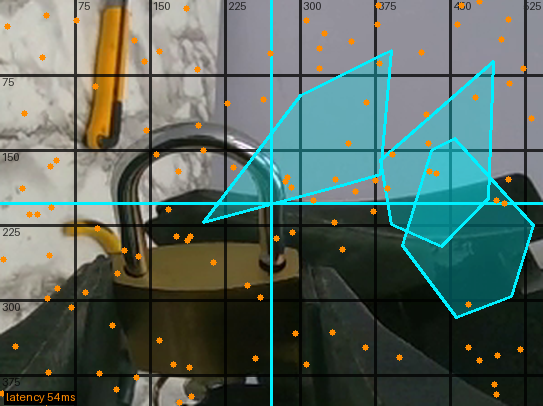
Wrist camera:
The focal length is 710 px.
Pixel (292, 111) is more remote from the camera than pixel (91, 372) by 30 in.
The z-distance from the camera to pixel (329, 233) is 7 in.
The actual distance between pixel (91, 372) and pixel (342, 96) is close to 30 in.
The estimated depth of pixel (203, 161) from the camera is 33 in.
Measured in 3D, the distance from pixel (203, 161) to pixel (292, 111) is 5 in.
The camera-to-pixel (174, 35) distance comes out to 29 in.
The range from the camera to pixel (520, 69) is 31 in.
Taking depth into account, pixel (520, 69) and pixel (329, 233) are 27 in apart.
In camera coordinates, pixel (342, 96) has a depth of 33 in.
